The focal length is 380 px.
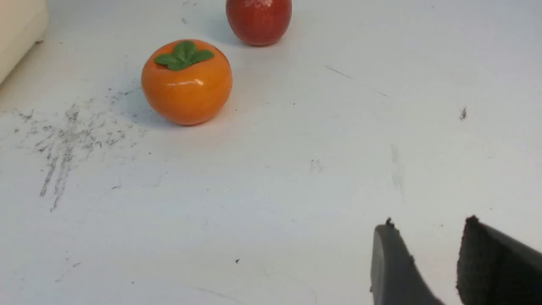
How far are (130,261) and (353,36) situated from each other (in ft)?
1.228

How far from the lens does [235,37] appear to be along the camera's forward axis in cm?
50.9

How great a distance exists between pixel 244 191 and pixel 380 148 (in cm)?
12.4

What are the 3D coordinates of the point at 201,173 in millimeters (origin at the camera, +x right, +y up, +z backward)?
(-65, -12, -321)

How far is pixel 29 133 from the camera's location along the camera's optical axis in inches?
14.69

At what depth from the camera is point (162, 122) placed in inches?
14.83

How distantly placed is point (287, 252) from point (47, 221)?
0.184m

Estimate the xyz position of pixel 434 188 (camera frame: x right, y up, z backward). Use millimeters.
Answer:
(119, -22, -296)

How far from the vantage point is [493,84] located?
39.4 cm

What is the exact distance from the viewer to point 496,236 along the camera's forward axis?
0.099m

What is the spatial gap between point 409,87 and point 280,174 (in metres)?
0.179

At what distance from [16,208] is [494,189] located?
14.56 inches

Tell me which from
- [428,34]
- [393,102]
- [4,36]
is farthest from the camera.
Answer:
[428,34]

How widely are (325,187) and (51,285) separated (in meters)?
0.202

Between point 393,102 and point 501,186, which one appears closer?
point 501,186

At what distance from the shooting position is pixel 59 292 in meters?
0.249

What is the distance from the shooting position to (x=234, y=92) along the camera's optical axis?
1.341 ft

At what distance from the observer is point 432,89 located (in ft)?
1.289

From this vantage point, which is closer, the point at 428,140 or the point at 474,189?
the point at 474,189

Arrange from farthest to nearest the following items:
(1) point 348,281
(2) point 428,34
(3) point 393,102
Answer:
(2) point 428,34
(3) point 393,102
(1) point 348,281

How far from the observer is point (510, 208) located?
0.278 m

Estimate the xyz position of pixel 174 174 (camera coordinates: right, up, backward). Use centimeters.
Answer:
(-8.8, -1.3, -32.2)
